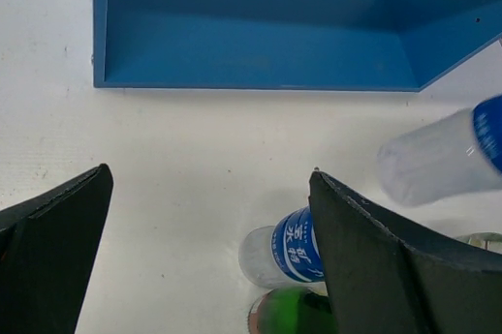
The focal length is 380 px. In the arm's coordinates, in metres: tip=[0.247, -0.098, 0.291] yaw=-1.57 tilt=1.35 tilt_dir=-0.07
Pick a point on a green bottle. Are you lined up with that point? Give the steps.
Green bottle: at (291, 321)
Going straight down, the gripper lands at: (133, 264)
Offset right in the image ≈ 0.130 m
Offset up in the image ≈ -0.052 m
Image right, in the arm's axes = (cos(yaw), sin(yaw)) = (cos(-1.57), sin(-1.57)) = (0.001, -1.000)
Image up, in the arm's axes = (-sin(yaw), cos(yaw)) = (1.000, 0.001)
Move = offset right × image right + offset up × image up = 0.130 × (0.001, -1.000) + (-0.052) × (1.000, 0.001) = (-0.052, -0.130) m
New position = tip + move = (0.247, -0.098) + (-0.052, -0.130) = (0.195, -0.228) m
Distance to move = √((-0.052)² + (-0.130)²) = 0.140 m
Lined up (within 0.02 m)? 0.140 ≥ 0.02, so no
